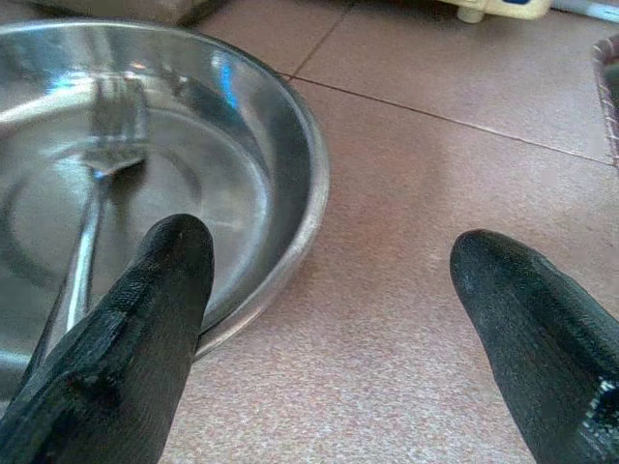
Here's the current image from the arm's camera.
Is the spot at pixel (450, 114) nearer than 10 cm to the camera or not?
no
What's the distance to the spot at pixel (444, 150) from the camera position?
approximately 20.8 cm
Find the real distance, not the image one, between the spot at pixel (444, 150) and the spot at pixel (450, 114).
approximately 3.4 cm
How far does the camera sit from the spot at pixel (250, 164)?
approximately 16.9 cm
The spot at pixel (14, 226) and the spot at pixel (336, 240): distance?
approximately 12.4 cm
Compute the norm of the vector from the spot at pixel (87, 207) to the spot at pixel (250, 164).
approximately 6.6 cm
